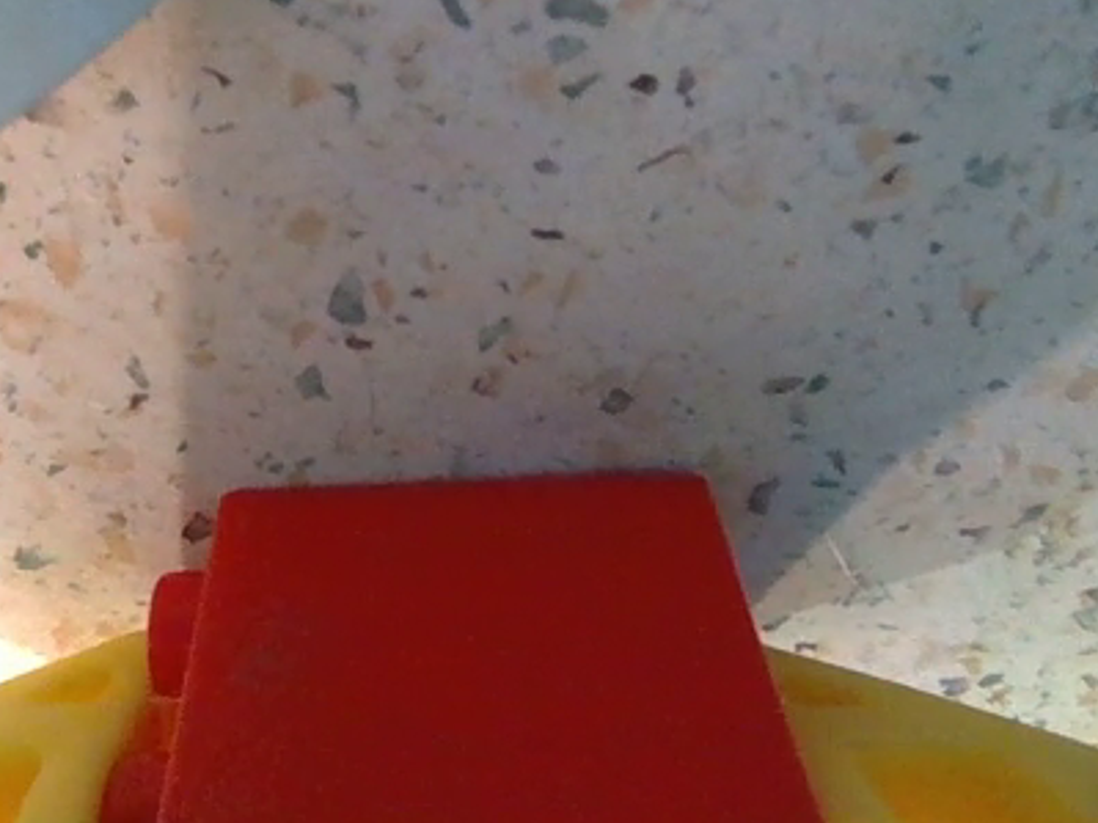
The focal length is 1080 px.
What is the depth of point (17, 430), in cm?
8.1
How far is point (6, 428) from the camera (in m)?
0.081
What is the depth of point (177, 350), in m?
0.078
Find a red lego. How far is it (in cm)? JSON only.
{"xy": [477, 717], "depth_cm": 6.9}
